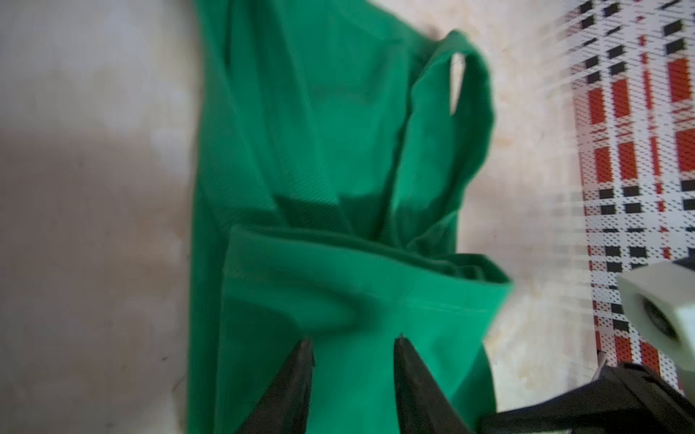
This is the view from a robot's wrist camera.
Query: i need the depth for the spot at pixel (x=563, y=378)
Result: It's 35 cm away.
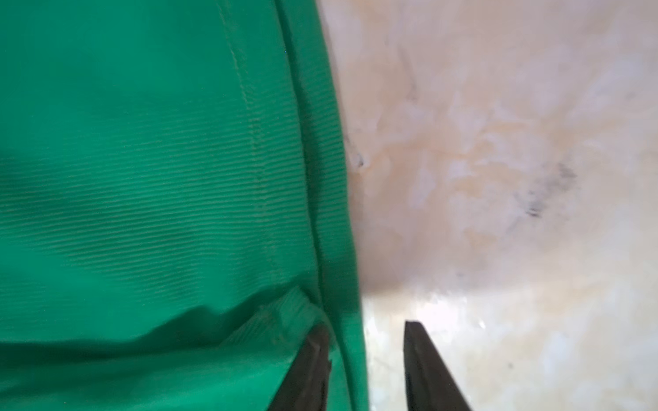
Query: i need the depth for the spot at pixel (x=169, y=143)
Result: It's 10 cm away.
